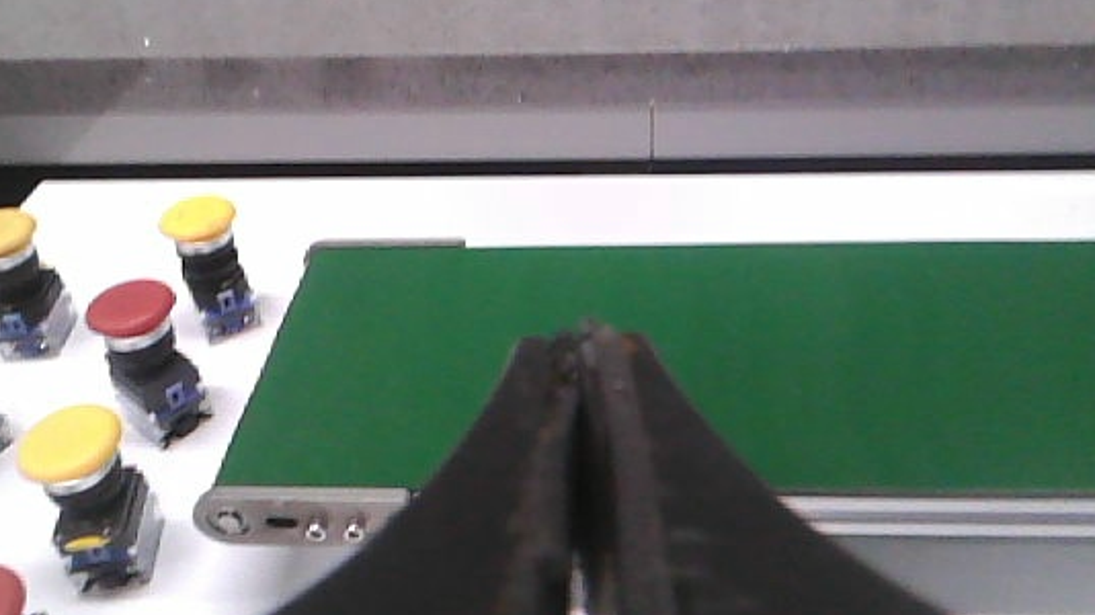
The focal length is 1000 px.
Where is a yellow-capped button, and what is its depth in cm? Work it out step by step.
Location: (199, 218)
Endpoints: (160, 223), (235, 215)
Size in the image = sqrt((235 - 160)^2 + (223 - 215)^2) = 75 px
Physical size: about 3.7 cm
Distance from the camera = focal length * physical size / size in the image = 1000 * 3.7 / 75 = 49.3 cm
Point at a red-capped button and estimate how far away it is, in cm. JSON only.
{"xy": [132, 308], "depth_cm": 45.0}
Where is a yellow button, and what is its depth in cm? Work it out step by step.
Location: (68, 447)
Endpoints: (21, 444), (117, 444)
Size in the image = 117 - 21 = 96 px
Physical size: about 3.6 cm
Distance from the camera = focal length * physical size / size in the image = 1000 * 3.6 / 96 = 37.5 cm
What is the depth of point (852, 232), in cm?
60.3
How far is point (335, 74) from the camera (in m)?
0.63
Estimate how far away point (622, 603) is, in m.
0.07
